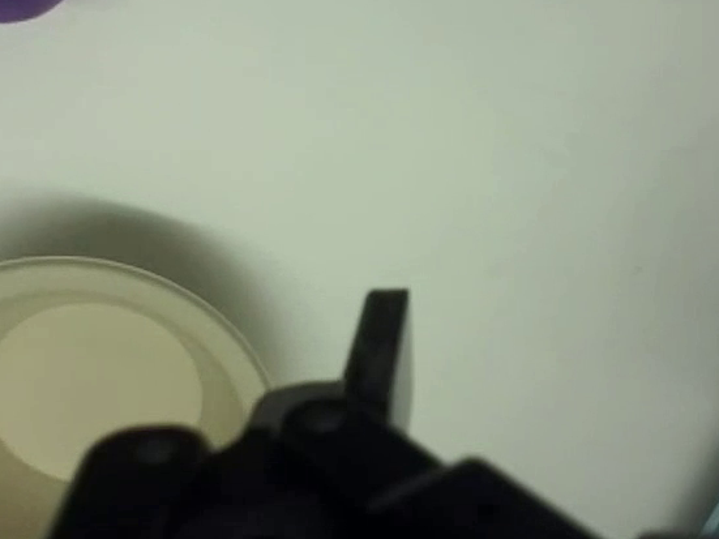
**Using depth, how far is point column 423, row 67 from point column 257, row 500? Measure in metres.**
approx. 0.283 metres

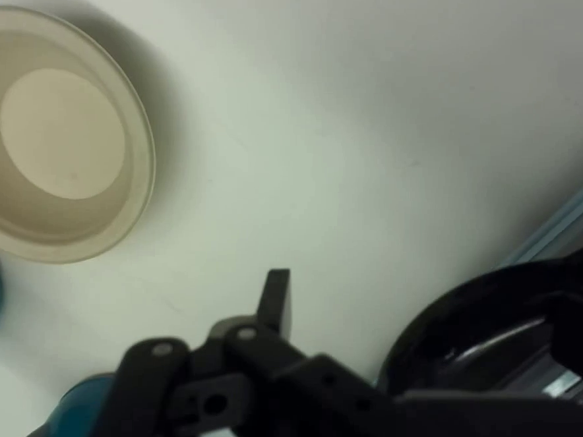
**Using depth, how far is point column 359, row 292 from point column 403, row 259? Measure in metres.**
approx. 0.041 metres

